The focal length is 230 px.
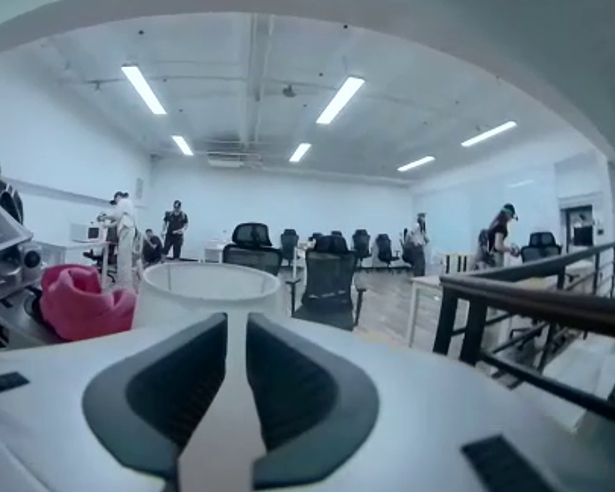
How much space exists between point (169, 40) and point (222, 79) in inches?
39.06

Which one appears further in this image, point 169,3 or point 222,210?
point 222,210

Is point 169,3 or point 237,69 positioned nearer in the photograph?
point 169,3

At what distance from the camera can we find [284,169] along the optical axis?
17.003 ft

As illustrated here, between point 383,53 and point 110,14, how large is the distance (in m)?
3.194

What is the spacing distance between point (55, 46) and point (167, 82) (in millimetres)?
1712

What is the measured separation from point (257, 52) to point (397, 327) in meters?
4.103

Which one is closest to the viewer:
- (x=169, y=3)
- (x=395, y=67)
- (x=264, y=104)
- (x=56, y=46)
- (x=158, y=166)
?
(x=169, y=3)

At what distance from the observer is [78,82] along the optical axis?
1.665 m

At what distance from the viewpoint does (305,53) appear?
239.9 centimetres

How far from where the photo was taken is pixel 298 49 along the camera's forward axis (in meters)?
2.308

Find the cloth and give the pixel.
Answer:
[87,302]

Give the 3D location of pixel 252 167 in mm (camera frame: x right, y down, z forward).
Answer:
(-1226, -1808, 5005)

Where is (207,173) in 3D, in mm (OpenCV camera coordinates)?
(-2283, -1642, 4752)

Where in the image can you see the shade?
(204, 293)

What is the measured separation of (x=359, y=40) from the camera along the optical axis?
7.264 feet

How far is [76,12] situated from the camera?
34.3cm

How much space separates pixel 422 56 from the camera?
250.7 cm

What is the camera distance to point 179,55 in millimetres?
1940
